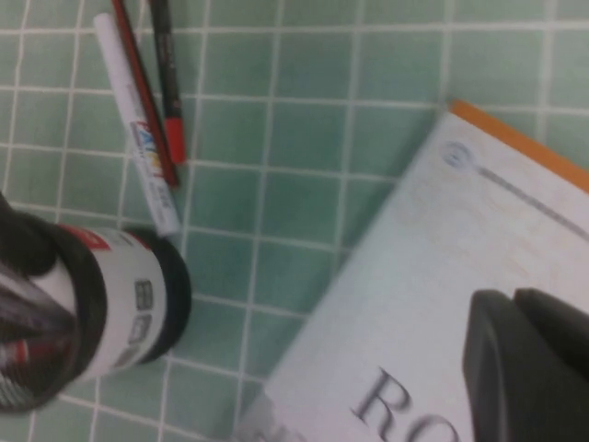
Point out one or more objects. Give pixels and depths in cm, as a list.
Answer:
- thin red pencil (141,83): 35.7 cm
- pen holder (115,308): 26.8 cm
- white marker (139,138): 35.2 cm

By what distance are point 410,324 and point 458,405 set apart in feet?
0.143

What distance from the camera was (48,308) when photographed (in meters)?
0.256

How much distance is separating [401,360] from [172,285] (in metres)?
0.134

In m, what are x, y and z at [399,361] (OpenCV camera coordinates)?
(0.057, 0.067, 0.280)

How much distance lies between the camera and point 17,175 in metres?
0.394

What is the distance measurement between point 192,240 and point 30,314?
0.110 metres

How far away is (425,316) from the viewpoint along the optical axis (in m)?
0.278

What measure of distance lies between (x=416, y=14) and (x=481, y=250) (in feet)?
0.441

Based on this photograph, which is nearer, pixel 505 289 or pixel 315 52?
pixel 505 289

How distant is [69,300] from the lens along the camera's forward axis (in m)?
0.252

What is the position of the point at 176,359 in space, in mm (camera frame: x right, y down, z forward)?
(-68, 81, 341)

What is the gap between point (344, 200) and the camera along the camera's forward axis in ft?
1.024

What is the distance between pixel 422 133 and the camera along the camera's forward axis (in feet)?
0.982

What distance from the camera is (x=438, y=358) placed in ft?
0.900

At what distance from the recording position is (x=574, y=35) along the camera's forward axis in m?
0.278

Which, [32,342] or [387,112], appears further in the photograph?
[387,112]

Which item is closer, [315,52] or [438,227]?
[438,227]
